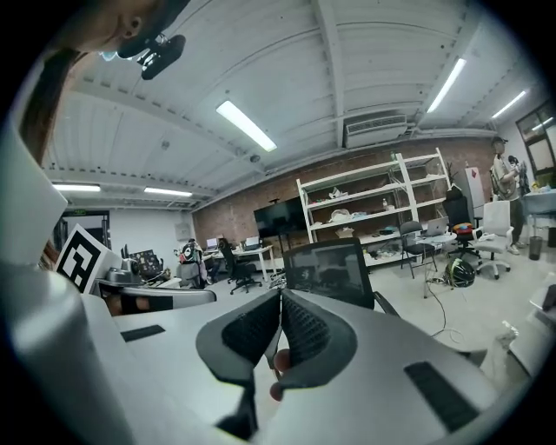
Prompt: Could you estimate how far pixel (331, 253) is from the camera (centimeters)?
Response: It's roughly 77.0 cm from the lens.

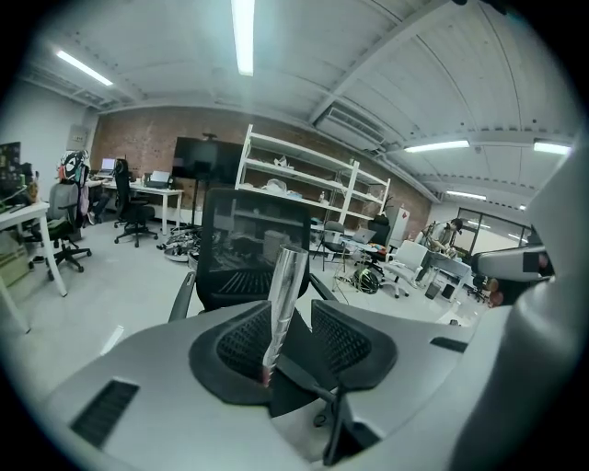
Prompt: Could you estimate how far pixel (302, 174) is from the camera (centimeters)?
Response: It's roughly 230.6 cm from the lens.

